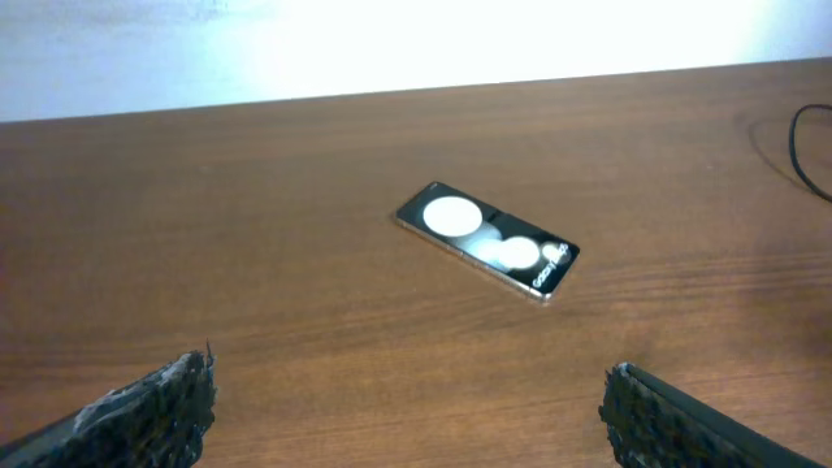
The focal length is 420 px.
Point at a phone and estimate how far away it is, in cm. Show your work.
Pixel: (501, 242)
Edges: (411, 199), (563, 275)
Apparent size = sqrt((563 - 411)**2 + (275 - 199)**2) = 170 px
True size ~ 16.4 cm
Distance = focal length * true size / apparent size = 420 * 16.4 / 170 = 40.5 cm
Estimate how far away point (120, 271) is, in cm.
37.5
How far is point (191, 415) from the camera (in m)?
0.094
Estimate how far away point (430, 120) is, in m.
0.557
